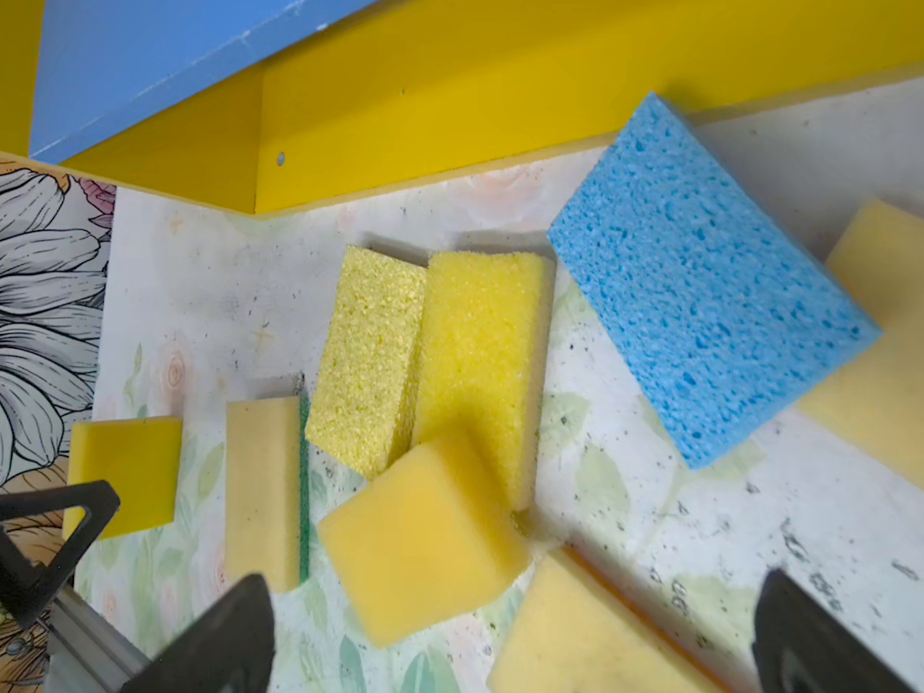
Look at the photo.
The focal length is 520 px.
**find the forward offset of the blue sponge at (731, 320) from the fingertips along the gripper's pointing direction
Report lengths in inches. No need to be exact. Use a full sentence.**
The axial distance from the jaws to the blue sponge at (731, 320) is 4 in.

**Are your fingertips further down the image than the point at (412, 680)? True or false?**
False.

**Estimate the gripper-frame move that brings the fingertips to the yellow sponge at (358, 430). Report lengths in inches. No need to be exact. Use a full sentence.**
Using the gripper's own axes, the move from the fingertips to the yellow sponge at (358, 430) is 3 in left, 5 in down and 7 in forward.

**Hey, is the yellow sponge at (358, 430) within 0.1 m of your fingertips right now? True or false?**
False

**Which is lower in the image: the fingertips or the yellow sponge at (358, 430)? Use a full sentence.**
The fingertips are lower in the image.

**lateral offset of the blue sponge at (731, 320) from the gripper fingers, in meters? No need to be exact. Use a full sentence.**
Measured left/right from the fingertips, the blue sponge at (731, 320) sits 0.08 m right.

